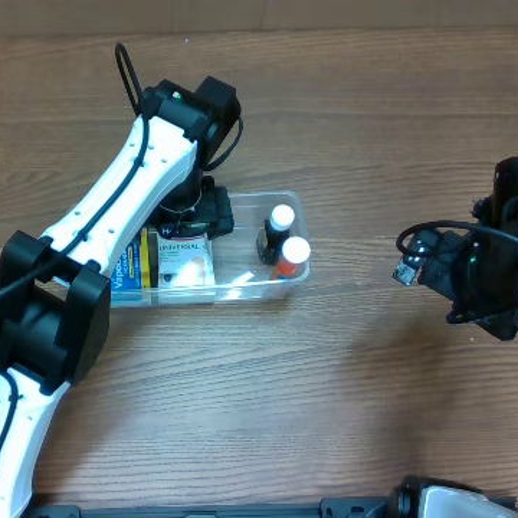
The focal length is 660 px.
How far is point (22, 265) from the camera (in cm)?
52.5
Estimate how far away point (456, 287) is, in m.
0.674
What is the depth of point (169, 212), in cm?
76.9
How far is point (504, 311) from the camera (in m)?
0.683
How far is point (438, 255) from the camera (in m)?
0.689
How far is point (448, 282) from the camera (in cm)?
68.5
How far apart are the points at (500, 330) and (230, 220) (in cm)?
32.1
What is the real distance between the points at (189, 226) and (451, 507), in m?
0.403
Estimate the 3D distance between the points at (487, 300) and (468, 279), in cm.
2.6
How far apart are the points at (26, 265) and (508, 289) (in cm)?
43.1
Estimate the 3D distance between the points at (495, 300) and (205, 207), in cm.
33.2
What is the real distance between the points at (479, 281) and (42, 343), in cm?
41.6
